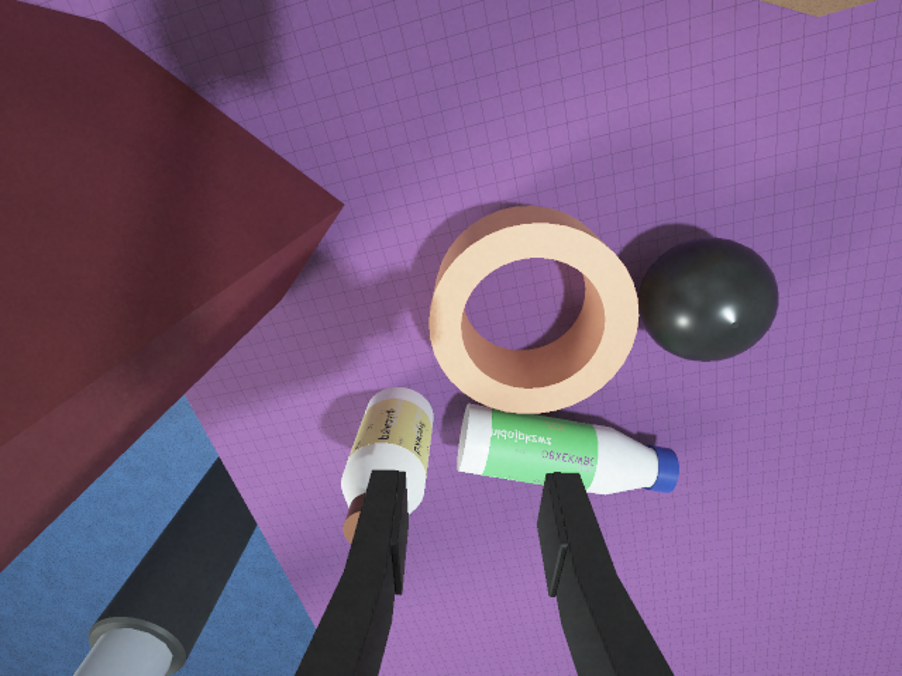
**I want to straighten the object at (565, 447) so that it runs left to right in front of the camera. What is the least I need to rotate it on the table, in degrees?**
roughly 10 deg

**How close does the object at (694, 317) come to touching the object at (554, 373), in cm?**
roughly 0.6 centimetres

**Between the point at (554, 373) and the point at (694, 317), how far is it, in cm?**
roughly 7.9 centimetres

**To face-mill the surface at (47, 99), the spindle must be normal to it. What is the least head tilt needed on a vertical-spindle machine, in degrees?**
roughly 90 deg

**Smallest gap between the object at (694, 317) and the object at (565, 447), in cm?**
roughly 6.9 centimetres

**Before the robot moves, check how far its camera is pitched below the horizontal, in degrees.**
roughly 65 deg

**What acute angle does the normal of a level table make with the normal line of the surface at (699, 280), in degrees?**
roughly 48 deg

